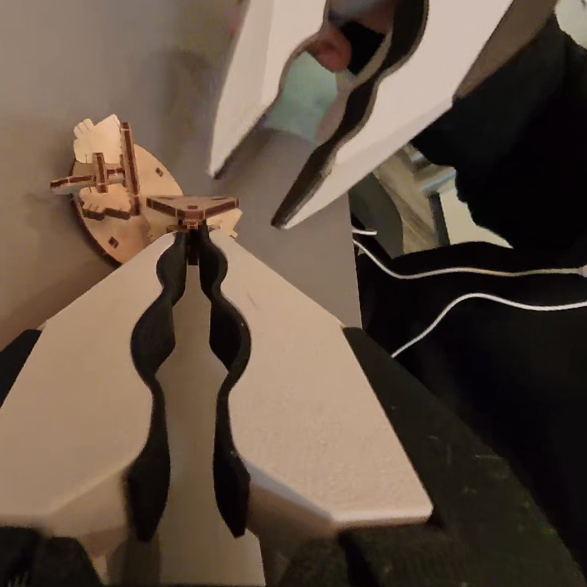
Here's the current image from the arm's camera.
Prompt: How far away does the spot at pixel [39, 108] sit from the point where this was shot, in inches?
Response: 6.1 in

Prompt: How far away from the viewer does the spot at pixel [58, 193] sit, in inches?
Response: 5.6 in

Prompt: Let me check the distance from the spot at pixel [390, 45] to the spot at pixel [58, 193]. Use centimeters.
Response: 11.5 cm

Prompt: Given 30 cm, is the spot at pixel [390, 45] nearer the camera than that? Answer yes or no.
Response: Yes

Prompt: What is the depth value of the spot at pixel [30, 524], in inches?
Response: 2.3 in

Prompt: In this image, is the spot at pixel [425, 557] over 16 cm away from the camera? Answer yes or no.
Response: No

